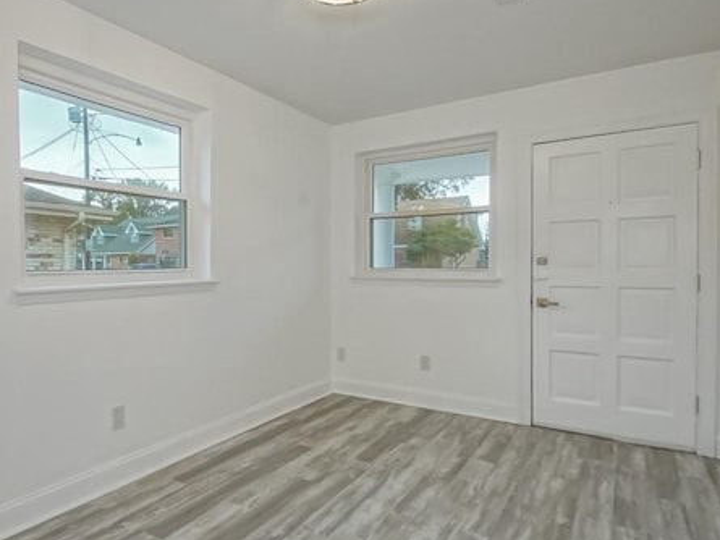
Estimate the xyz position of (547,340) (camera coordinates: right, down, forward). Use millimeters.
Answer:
(1285, 481, 3528)

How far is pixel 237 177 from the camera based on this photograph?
3.23 m

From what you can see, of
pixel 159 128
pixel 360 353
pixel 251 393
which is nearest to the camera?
pixel 159 128

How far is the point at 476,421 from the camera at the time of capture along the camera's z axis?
3.66 meters

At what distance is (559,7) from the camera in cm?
239

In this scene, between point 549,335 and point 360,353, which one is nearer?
point 549,335

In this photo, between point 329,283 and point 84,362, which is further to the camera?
point 329,283

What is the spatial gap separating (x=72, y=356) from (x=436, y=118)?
9.96 feet

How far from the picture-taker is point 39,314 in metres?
2.07

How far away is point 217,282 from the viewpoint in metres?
3.07

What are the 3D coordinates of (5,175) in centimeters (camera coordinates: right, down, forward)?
(-154, -41, 192)

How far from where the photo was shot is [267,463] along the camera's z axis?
2.80m

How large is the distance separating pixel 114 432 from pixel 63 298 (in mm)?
771

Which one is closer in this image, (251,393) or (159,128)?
(159,128)

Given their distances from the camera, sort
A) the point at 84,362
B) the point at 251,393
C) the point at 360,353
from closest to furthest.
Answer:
the point at 84,362 → the point at 251,393 → the point at 360,353

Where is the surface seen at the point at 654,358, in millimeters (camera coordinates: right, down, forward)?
(1824, 544, 3257)

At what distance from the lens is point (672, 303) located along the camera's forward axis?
3.20 meters

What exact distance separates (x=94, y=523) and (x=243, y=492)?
27.2 inches

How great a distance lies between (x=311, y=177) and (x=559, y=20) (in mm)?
2143

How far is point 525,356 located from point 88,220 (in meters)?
2.98

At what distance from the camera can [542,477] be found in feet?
9.11

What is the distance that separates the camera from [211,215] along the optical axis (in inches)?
119

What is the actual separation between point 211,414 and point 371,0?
257cm
